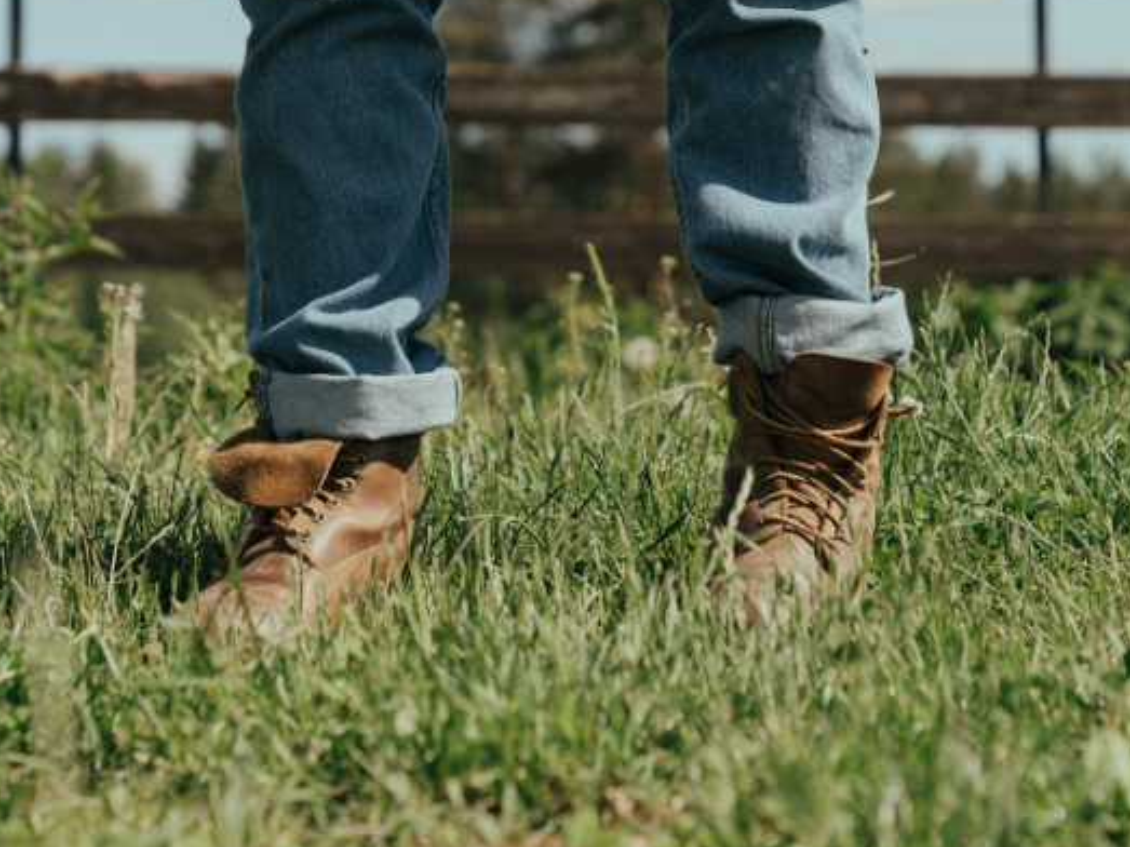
Exceeds 0.091 meters in width: the brown leather boot at (804, 476)? True or false?
true
Find the distance between the boot tongue at (271, 469) and the brown leather boot at (804, 476). Round it.
around 0.4 meters
